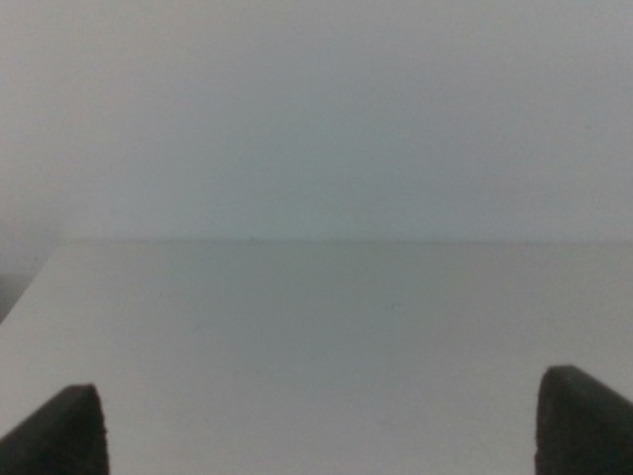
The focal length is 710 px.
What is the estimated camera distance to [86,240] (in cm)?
68.8

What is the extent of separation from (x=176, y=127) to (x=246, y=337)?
0.222 meters

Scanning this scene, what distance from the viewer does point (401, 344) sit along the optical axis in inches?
20.63

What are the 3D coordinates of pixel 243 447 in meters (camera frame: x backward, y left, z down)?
(-0.412, 0.042, 0.122)

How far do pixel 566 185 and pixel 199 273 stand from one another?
13.72 inches

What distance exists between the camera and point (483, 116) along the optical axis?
0.643 metres

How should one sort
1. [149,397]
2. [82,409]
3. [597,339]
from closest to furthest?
1. [82,409]
2. [149,397]
3. [597,339]

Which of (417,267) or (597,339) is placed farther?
(417,267)

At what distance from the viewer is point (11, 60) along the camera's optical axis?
62.0 cm

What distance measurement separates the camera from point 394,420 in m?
0.439

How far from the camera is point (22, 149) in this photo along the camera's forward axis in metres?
0.650

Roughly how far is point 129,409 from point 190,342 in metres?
0.088

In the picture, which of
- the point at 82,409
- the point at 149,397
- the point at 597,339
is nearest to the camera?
the point at 82,409

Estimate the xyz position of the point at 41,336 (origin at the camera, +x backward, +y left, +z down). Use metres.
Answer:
(-0.528, 0.205, 0.074)

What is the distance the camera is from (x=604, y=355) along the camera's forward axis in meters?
0.515

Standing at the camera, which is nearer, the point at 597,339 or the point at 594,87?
the point at 597,339

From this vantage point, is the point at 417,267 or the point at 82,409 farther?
the point at 417,267

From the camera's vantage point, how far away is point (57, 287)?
61.1cm

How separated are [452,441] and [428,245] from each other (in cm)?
30.1

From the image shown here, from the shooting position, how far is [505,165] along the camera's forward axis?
660 mm

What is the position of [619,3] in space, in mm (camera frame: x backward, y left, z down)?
(-604, -253, -195)

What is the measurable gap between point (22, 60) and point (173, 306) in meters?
0.257

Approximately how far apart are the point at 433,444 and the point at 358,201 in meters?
0.298
